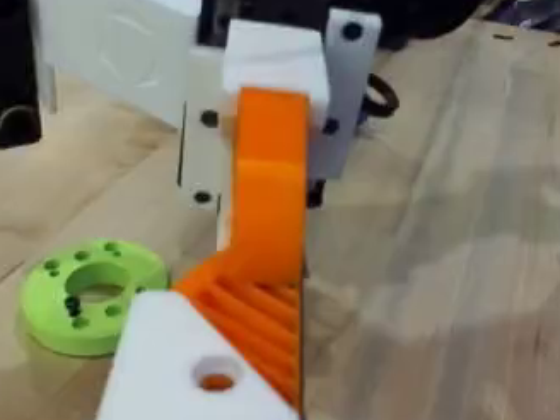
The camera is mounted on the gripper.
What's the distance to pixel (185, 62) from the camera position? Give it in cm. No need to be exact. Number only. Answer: 26
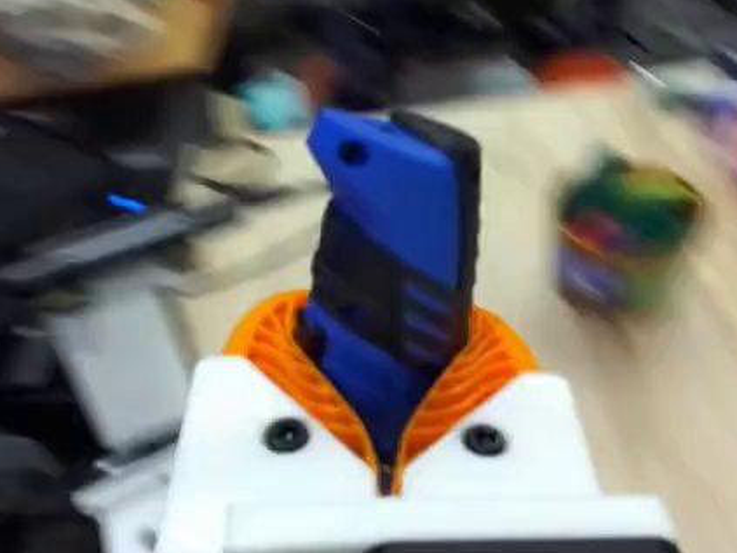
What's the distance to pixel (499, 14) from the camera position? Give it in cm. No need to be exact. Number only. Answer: 243
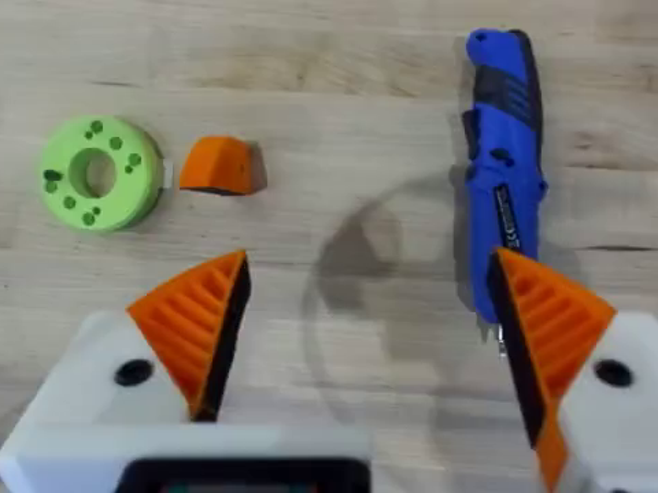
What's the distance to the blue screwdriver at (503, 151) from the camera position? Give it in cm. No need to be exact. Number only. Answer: 33
